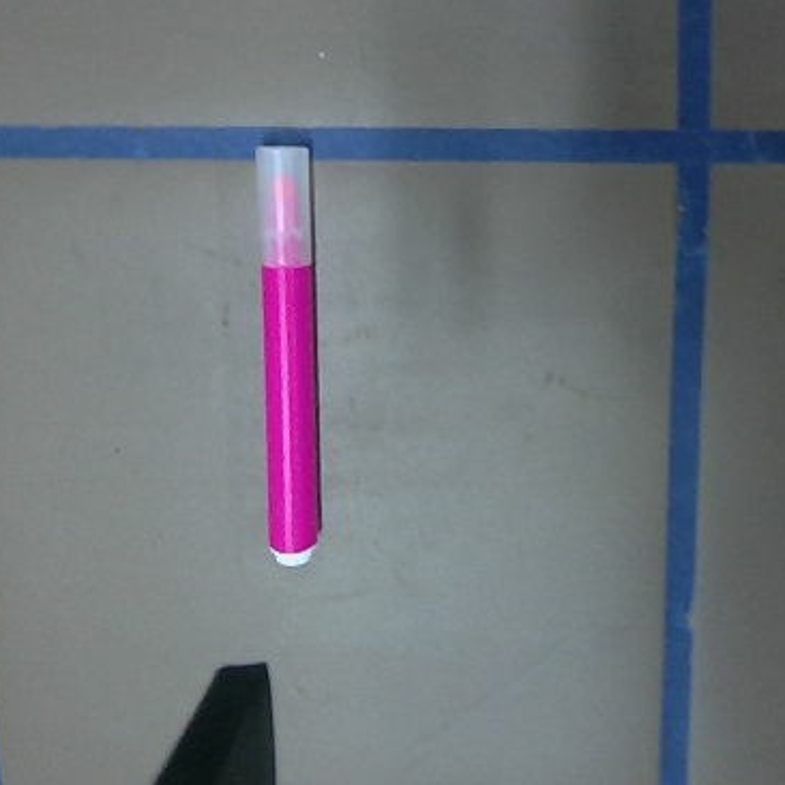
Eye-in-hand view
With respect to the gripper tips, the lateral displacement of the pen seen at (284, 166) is 7.6 centimetres to the left.
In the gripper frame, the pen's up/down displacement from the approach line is 8.9 centimetres up.
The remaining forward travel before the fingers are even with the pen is 14.8 centimetres.
